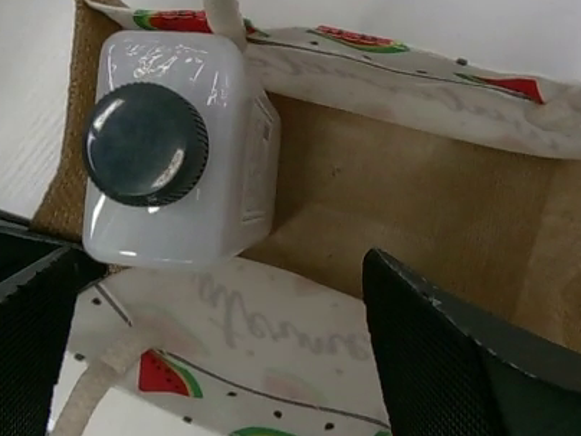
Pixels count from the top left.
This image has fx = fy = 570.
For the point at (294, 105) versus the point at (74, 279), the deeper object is the point at (294, 105).
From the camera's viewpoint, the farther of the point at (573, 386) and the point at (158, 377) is the point at (158, 377).
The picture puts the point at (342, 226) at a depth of thirty-two centimetres.
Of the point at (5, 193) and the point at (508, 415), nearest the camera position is the point at (508, 415).
